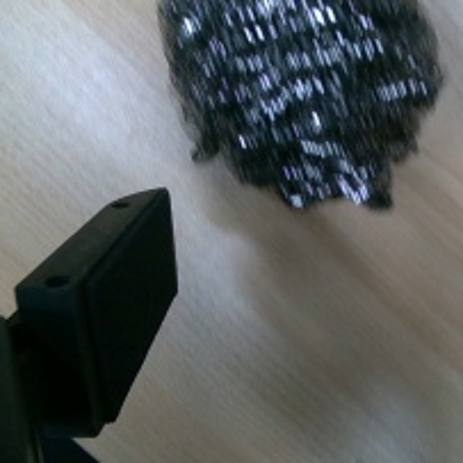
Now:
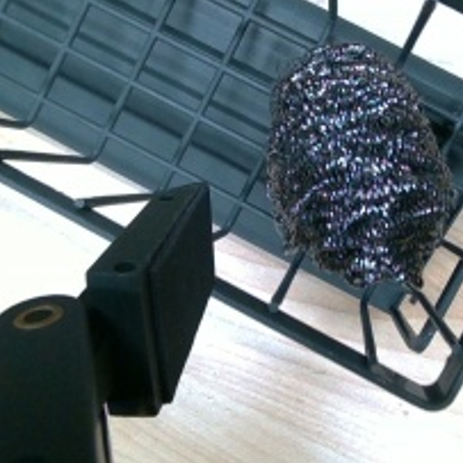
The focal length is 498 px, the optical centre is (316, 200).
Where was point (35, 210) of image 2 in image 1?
out of view
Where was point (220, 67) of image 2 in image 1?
out of view
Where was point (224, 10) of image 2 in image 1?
out of view
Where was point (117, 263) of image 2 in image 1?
on the gripper
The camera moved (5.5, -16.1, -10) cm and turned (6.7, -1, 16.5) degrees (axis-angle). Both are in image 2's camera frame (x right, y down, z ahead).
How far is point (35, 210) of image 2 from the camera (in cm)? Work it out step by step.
Match in image 1: out of view, so can't triangulate
Depth: about 22.6 cm
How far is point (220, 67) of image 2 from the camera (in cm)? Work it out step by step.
Match in image 1: out of view, so can't triangulate
Depth: about 17.9 cm
